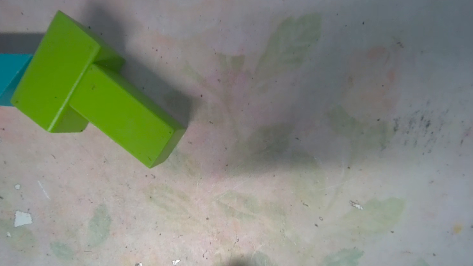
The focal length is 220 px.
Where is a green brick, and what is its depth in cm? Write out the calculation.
Pixel: (71, 48)
Endpoints: (38, 124), (93, 33)
Apparent size = √((93 - 38)² + (124 - 33)²) = 106 px
Physical size ≈ 6.2 cm
Depth = focal length × physical size / apparent size = 220 × 6.2 / 106 = 12.9 cm
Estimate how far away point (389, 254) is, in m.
0.176
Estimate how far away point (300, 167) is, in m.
0.166
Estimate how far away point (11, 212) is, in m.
0.177
